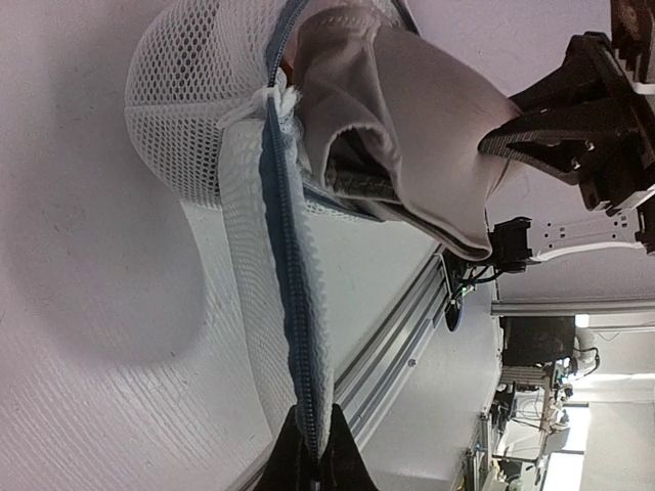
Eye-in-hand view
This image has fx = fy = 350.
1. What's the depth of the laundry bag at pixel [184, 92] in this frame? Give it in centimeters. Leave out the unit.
11.3
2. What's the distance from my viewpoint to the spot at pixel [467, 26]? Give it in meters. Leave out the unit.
0.586
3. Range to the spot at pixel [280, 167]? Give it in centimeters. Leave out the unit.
7.7
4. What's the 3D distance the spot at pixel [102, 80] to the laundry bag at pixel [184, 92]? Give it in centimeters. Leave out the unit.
12.4
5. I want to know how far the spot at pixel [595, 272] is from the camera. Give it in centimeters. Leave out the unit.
63.6
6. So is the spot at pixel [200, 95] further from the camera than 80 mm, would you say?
Yep
